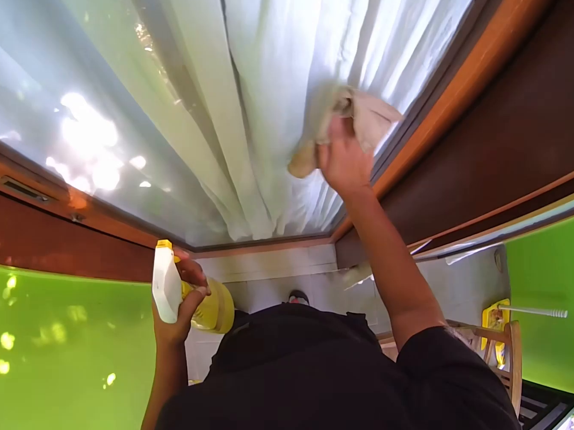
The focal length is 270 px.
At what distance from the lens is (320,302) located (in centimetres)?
125.7

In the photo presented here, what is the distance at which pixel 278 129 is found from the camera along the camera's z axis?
0.386 m

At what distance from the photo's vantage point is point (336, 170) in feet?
1.282

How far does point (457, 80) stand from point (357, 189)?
0.226 meters

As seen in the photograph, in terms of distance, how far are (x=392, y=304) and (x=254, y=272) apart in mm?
1008

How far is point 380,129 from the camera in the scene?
0.318m

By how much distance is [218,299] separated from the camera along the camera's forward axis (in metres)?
0.403

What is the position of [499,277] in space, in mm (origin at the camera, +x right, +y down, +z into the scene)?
(1405, 374, 1280)

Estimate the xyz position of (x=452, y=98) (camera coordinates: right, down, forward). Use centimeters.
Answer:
(21.3, -15.4, 26.8)

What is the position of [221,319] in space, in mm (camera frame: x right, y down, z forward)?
(-107, 170, 398)

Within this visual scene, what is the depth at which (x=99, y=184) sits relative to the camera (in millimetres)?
493

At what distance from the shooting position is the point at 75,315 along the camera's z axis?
56.2cm

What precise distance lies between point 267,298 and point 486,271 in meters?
1.405

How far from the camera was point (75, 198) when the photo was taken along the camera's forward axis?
0.426 meters

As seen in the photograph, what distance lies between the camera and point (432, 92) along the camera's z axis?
28.4 centimetres
